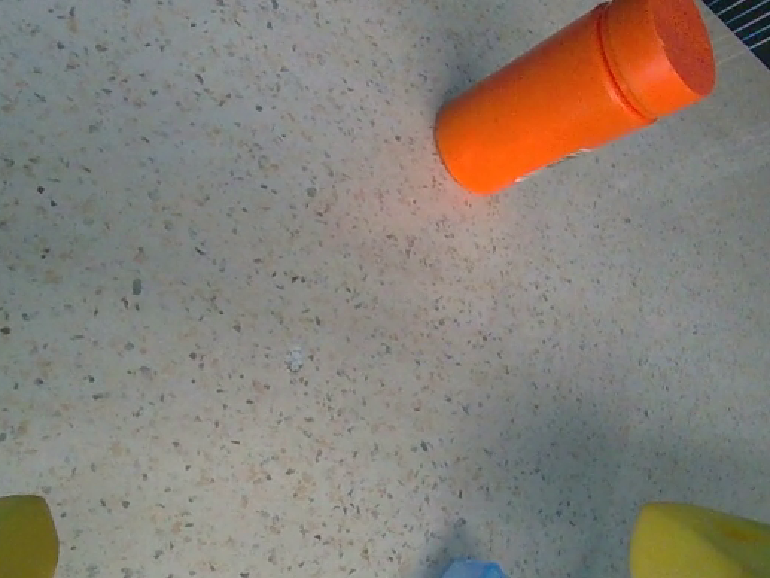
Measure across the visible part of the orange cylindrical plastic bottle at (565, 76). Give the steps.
Actual size ≈ 4.9 cm
Opposite edges: (547, 39), (600, 144)
Apparent size = √((600 − 547)² + (144 − 39)²) = 118 px
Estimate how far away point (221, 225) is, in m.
0.21
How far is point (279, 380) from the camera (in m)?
0.22
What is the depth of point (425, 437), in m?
0.25
